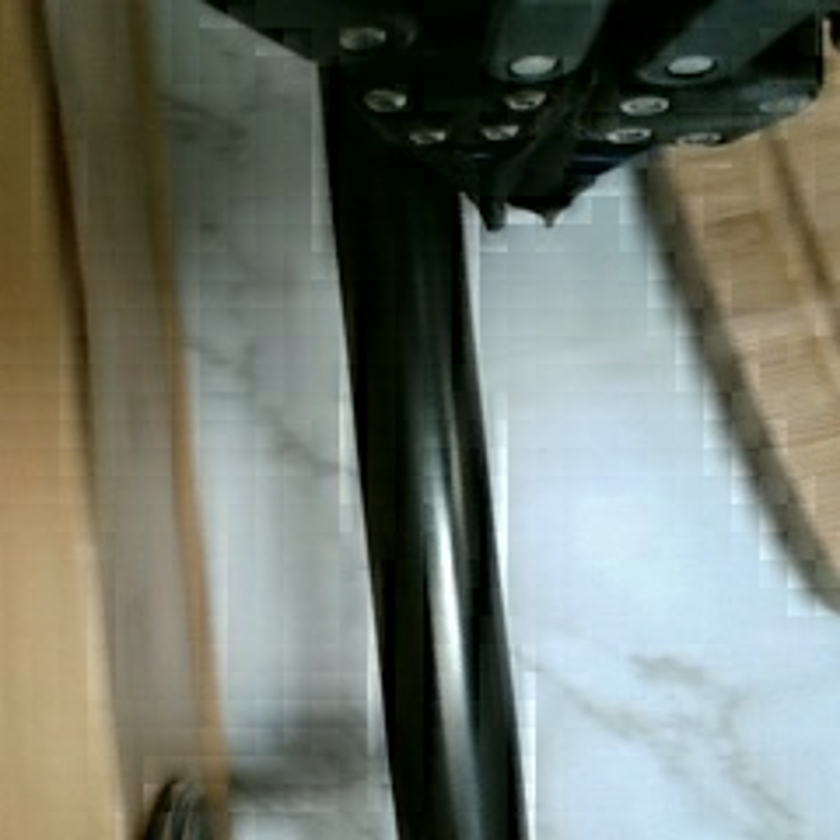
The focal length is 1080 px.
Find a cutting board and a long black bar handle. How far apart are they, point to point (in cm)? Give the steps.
Cutting board: at (834, 222), depth: about 24.0 cm
Long black bar handle: at (397, 208), depth: about 15.2 cm
Offset across the image: about 10.7 cm
Depth offset = 24.0 - 15.2 = 8.8 cm
Straight-line distance = sqrt(offset across the image^2 + depth offset^2) = sqrt(10.7^2 + 8.8^2) = 13.9 cm
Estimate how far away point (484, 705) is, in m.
0.162
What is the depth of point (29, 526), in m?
0.135
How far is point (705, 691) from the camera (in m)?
0.260
